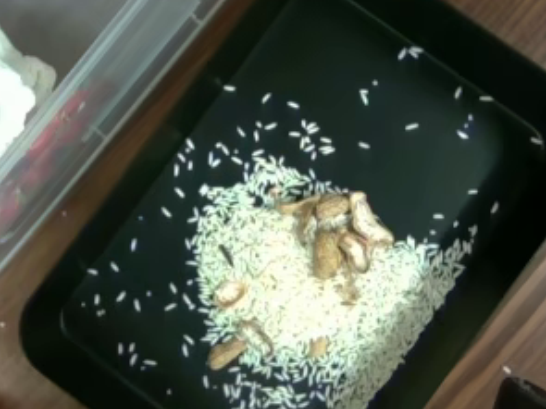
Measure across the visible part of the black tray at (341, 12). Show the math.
Physical span ≈ 19.6 cm
Opposite edges: (162, 126), (463, 350)
Span in pixels = √((463 − 162)² + (350 − 126)²) = 375 px
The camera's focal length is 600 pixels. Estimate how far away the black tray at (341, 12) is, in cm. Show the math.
Depth = focal length × physical span / span in pixels = 600 × 19.6 / 375 = 31.4 cm
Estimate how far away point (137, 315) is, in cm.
33.5
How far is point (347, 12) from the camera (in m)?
0.337
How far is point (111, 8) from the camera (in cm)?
34.5
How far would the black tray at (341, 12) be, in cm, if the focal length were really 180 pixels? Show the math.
Depth = focal length × physical span / span in pixels = 180 × 19.6 / 375 = 9.4 cm
